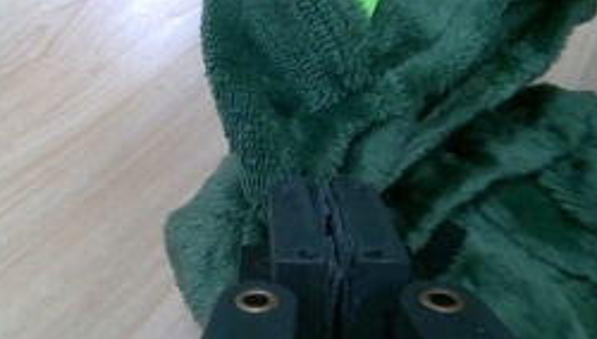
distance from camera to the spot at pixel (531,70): 0.16 meters.
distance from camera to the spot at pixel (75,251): 0.19 meters.
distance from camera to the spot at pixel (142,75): 0.24 meters.
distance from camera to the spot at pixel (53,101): 0.23 meters.
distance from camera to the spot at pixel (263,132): 0.11 meters.
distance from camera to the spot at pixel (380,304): 0.08 meters.
